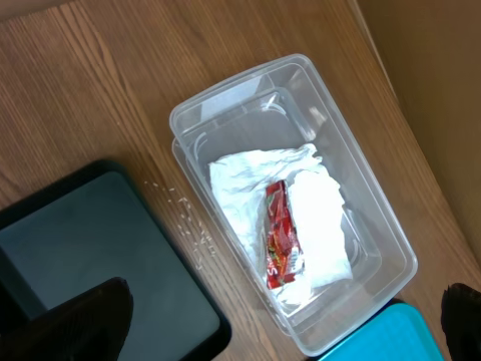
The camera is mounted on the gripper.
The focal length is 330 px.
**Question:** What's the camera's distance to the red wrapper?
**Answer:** 41.5 cm.

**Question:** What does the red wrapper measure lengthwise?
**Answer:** 13.1 cm.

